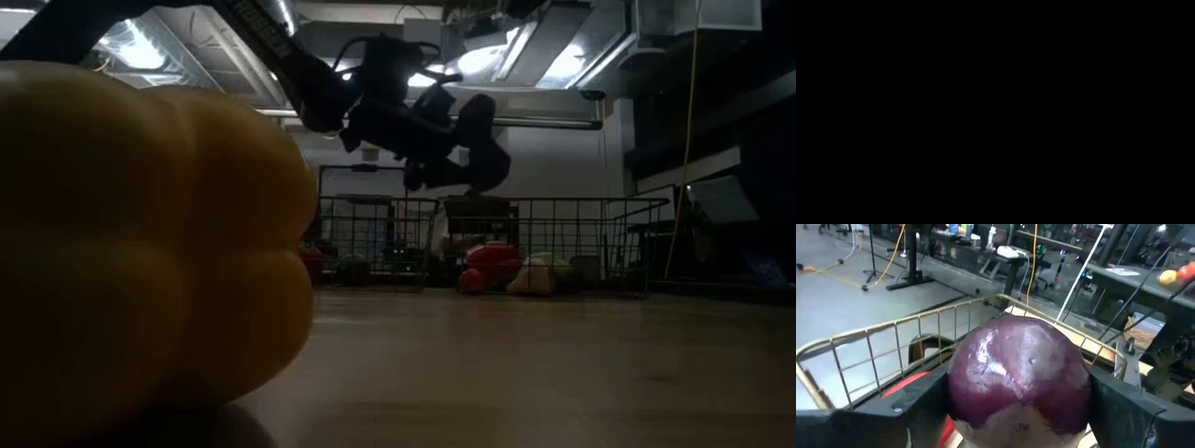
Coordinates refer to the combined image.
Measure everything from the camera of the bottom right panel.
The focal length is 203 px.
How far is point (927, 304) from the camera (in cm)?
232.0
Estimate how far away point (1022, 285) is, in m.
2.552
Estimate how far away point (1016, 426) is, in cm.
7.2
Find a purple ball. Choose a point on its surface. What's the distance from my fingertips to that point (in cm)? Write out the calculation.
Where the fingertips would meet: pixel (1015, 373), depth ≈ 11.0 cm
Purple ball: pixel (1018, 376), depth ≈ 7.1 cm
Ahead = object depth − fingertip depth = 7.1 − 11.0 = -3.9 cm
Right of the fingertips ≈ -0.3 cm
Down from the fingertips ≈ -0.6 cm
Total distance = √(ahead² + right² + down²) = √((-3.9)² + (-0.3)² + (-0.6)²) = 4.0 cm
